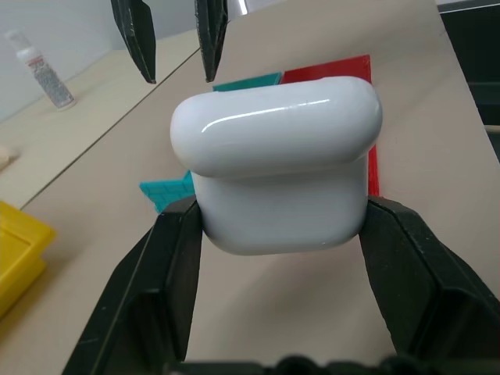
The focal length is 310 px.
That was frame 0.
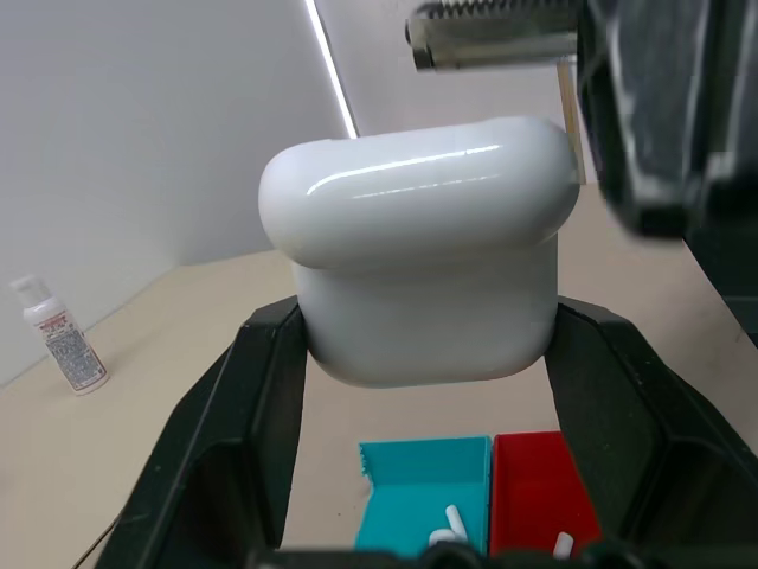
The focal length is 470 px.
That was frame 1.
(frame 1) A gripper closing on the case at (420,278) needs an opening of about 4.6 cm.
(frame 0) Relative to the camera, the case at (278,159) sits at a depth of 7.2 cm.
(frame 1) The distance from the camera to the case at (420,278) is 8.0 cm.
